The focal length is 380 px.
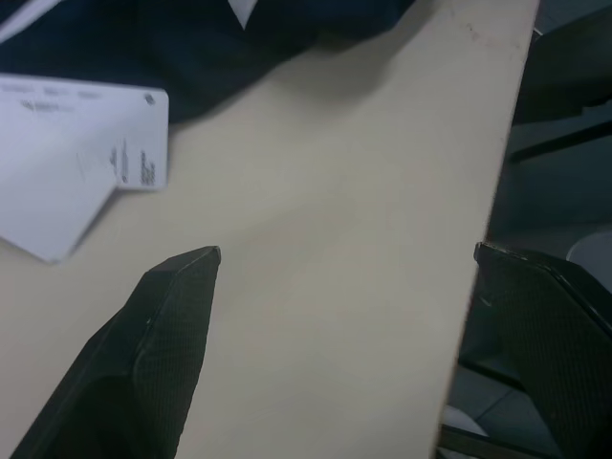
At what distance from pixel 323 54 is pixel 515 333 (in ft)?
0.647

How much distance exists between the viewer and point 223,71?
219 millimetres

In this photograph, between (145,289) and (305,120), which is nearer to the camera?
(145,289)

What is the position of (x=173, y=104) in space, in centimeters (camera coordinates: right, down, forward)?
(-7.7, -7.3, 21.8)

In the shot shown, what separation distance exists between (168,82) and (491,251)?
19.8cm

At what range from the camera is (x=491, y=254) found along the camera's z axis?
94 millimetres

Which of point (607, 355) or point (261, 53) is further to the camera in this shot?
point (261, 53)

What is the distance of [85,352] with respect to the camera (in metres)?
0.061

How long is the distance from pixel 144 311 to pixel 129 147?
0.166 meters

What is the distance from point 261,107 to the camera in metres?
0.222

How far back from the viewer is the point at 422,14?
231 millimetres

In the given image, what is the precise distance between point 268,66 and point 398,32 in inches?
3.25

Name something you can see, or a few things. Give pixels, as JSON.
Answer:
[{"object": "tags", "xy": [76, 142]}]

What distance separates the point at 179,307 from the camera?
7.3 cm

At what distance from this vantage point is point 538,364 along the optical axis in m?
0.074

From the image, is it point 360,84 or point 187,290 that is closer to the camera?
point 187,290

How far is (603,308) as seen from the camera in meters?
0.065

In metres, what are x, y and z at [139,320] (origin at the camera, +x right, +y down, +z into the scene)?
(-0.029, 0.015, 0.064)
